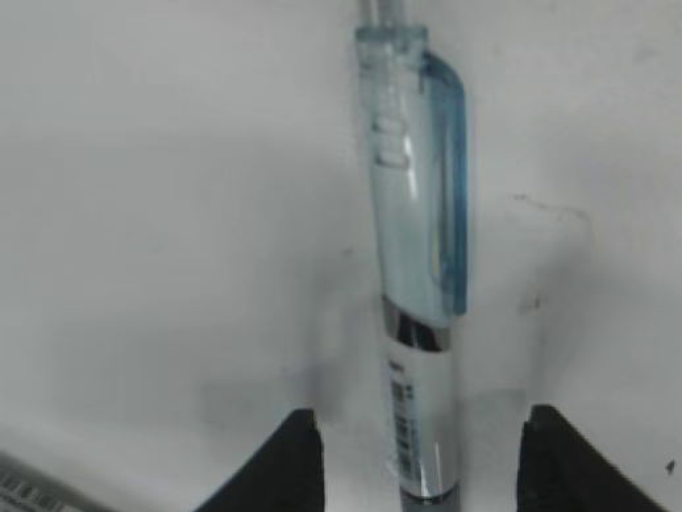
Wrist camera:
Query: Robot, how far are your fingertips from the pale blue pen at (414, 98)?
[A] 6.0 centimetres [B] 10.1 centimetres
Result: [A]
